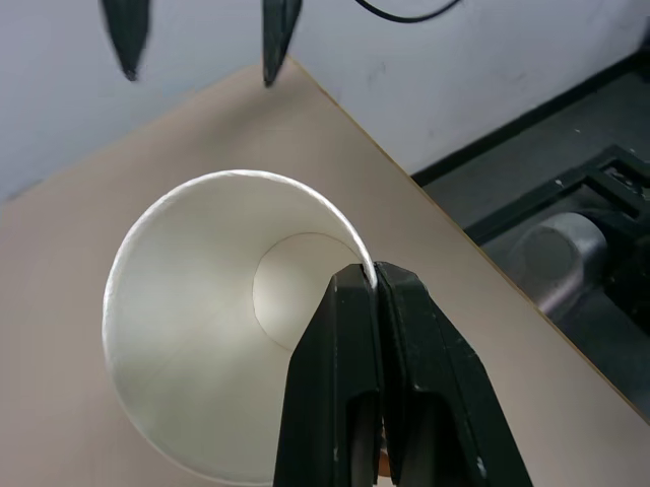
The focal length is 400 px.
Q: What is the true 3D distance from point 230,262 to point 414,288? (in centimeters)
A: approximately 8.6 centimeters
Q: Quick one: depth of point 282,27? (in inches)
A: approximately 5.7 inches
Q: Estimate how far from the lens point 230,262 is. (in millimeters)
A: approximately 145 millimeters
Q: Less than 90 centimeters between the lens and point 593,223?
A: yes
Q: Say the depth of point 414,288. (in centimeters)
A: approximately 7.6 centimeters
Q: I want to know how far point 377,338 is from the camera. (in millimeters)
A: approximately 67 millimeters
